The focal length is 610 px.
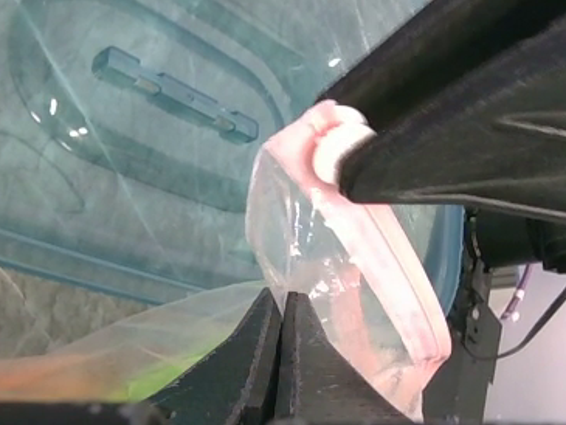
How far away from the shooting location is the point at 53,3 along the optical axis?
0.303 meters

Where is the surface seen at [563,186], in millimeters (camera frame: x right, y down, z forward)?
(70, -6, 149)

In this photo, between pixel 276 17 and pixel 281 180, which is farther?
pixel 276 17

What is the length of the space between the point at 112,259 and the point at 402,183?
0.672ft

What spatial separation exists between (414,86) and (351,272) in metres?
0.048

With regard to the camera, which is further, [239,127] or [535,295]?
[535,295]

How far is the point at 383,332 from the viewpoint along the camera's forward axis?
5.96 inches

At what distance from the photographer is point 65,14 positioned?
0.307 metres

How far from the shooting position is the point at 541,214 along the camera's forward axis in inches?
5.81

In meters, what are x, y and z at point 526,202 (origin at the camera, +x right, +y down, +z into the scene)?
(0.060, -0.002, 0.146)

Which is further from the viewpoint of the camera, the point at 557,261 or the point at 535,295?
the point at 535,295

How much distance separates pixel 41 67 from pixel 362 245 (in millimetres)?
214

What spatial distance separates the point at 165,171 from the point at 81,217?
5.7cm

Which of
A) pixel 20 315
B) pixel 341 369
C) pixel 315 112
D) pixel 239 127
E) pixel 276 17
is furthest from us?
pixel 276 17

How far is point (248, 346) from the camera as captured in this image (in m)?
0.104

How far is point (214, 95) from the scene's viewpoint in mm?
370

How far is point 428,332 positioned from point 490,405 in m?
0.466

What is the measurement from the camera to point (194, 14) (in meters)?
0.371

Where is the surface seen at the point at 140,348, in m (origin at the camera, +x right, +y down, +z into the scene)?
(-0.070, 0.067, 0.301)

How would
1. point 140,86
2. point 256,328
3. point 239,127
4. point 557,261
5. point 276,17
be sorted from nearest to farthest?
point 256,328 < point 140,86 < point 239,127 < point 276,17 < point 557,261

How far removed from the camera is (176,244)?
1.085 ft

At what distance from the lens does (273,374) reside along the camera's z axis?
9.5 cm

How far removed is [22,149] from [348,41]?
28.9 centimetres
